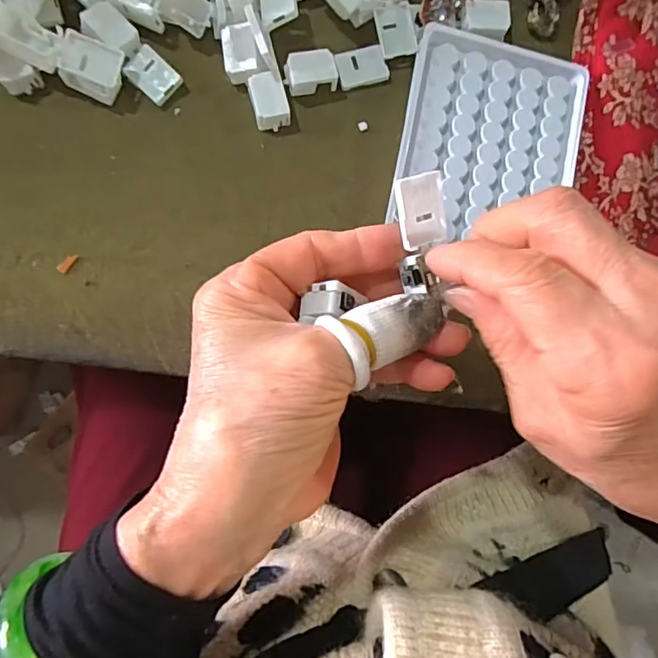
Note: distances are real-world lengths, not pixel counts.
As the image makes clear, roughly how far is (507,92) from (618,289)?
0.172 meters

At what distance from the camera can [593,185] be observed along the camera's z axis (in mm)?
289

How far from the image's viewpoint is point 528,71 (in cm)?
28.6

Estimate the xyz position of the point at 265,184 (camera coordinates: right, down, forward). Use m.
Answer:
(-0.033, -0.076, 0.280)

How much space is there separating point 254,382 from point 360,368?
36 millimetres

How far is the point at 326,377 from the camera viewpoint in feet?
0.567

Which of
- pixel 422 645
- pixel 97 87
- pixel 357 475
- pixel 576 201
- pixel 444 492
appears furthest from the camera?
pixel 357 475

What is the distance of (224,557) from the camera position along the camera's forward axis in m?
0.184

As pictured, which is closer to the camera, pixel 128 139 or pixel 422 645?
pixel 422 645

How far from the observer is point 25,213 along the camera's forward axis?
0.269 m

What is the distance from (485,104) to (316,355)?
19.0 centimetres

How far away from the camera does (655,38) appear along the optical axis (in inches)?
11.73

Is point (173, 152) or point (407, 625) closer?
point (407, 625)

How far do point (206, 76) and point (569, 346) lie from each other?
0.235 metres

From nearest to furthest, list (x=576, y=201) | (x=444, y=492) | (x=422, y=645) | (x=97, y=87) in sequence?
(x=576, y=201), (x=422, y=645), (x=97, y=87), (x=444, y=492)

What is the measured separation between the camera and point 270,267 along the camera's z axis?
19.7cm

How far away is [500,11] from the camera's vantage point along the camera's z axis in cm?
28.9

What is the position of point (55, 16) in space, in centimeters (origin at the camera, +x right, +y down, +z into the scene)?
(-14.0, -16.0, 27.1)

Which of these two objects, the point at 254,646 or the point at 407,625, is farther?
the point at 254,646

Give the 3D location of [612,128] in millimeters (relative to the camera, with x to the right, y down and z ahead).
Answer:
(154, -109, 289)

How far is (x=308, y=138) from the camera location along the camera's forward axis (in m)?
0.284

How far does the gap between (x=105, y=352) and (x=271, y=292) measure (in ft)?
0.379

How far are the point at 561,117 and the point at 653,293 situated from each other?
6.90 inches
